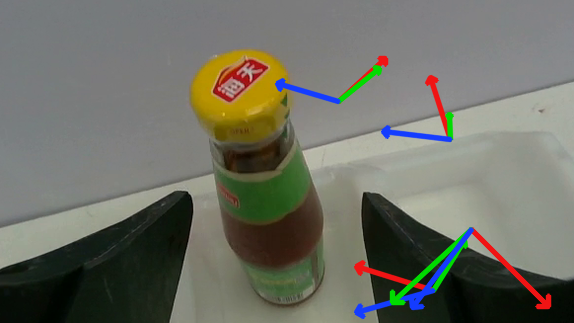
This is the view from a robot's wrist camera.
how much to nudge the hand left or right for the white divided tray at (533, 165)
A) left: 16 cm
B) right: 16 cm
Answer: B
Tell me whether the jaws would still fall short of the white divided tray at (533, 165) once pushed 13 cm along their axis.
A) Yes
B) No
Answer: B
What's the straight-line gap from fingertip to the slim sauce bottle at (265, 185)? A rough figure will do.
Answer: 1 cm
